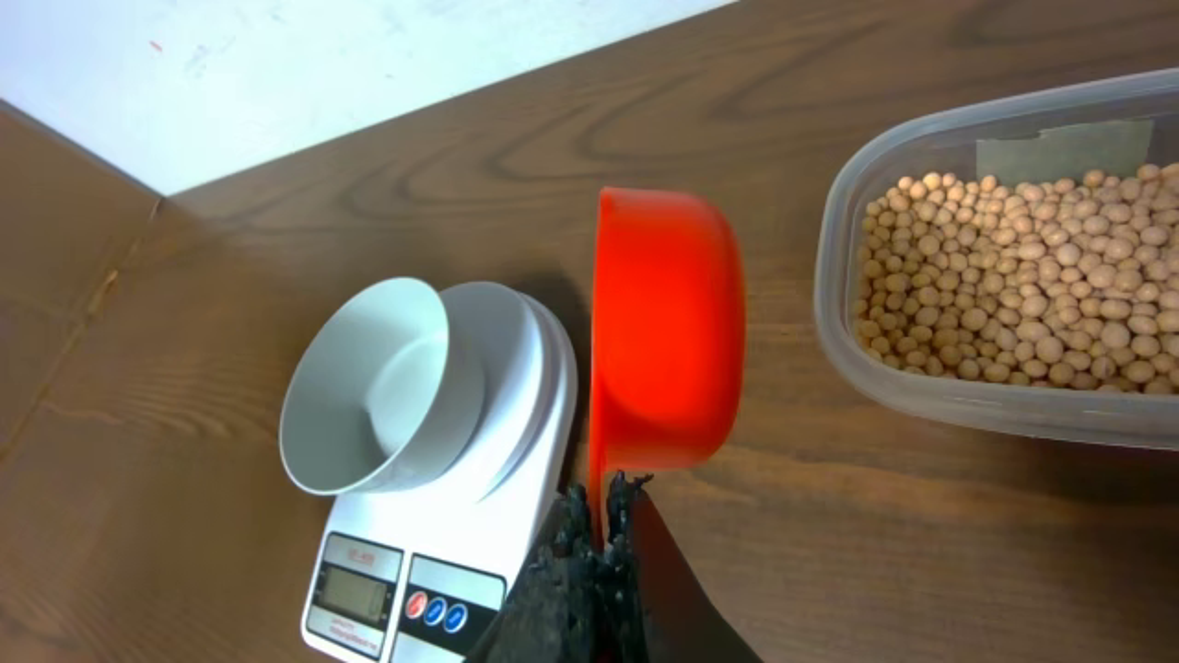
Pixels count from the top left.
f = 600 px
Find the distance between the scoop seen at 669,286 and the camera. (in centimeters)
The camera is 9.3 cm from the scoop seen at 669,286.
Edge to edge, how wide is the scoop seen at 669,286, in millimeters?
I'd say 24 mm.
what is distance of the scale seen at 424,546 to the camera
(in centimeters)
Around 31.5 cm.
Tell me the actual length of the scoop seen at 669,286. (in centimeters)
close to 4.7 cm
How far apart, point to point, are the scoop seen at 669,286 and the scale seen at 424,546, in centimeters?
Somewhere around 27.2 cm.
